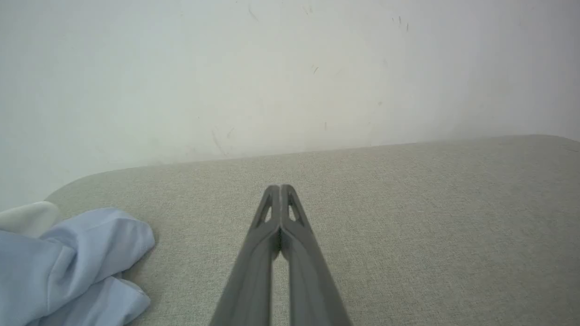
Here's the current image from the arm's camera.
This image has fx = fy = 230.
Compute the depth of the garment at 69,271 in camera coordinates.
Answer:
19 cm.
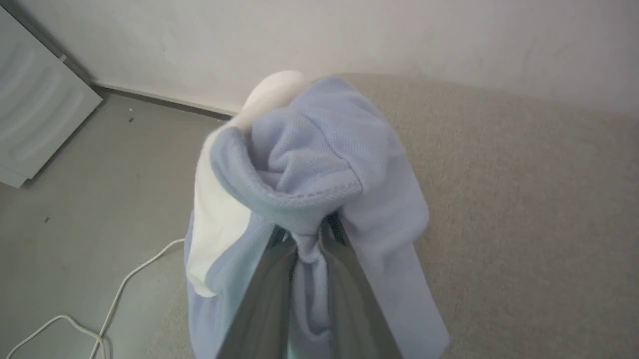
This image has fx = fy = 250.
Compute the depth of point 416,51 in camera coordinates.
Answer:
40 cm.
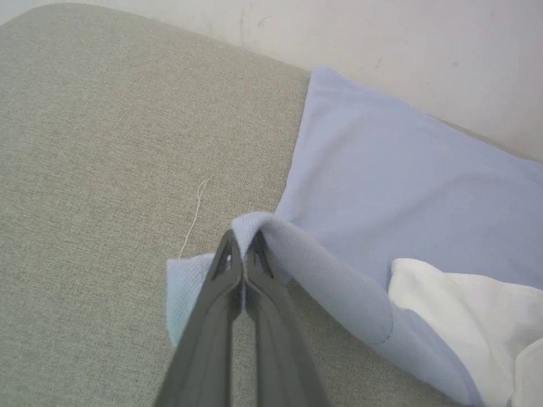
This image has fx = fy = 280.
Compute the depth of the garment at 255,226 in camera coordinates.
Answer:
9 cm.
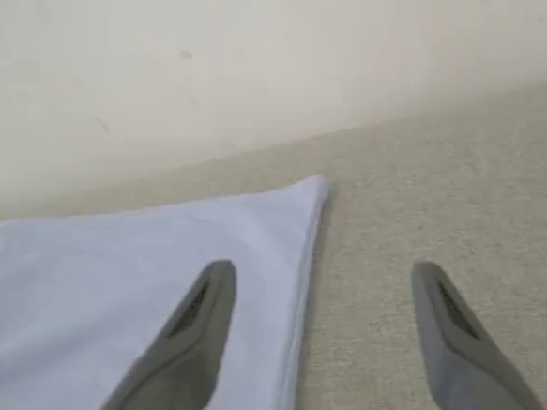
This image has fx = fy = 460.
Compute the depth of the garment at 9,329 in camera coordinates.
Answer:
31 cm.
